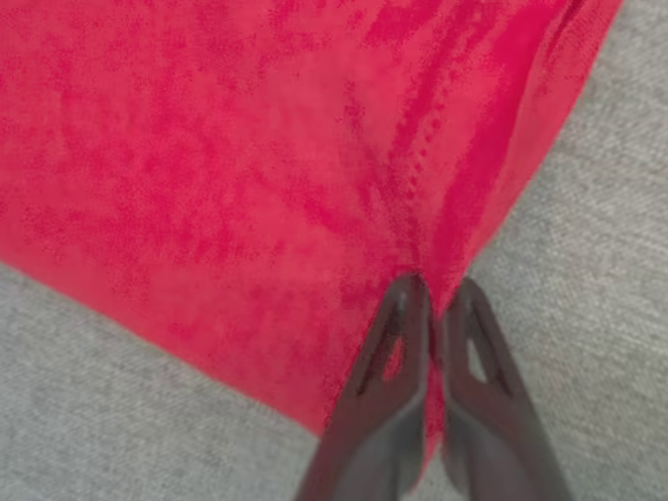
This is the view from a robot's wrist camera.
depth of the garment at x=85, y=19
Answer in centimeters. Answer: 11.6 cm
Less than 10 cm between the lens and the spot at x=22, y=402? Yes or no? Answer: no
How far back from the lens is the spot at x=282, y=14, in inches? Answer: 4.2 in
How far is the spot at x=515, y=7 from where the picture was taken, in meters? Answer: 0.093 m
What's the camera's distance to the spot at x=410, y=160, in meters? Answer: 0.103 m
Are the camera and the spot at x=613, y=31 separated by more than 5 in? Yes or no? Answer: no
